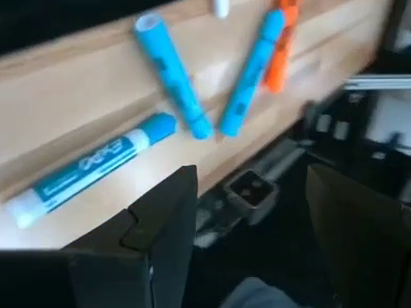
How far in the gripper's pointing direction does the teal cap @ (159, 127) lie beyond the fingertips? 13.5 centimeters
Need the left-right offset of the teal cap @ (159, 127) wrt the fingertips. Left 5.6 centimeters
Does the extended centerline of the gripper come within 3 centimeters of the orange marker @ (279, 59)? No
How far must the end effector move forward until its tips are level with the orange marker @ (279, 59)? 24.9 centimeters
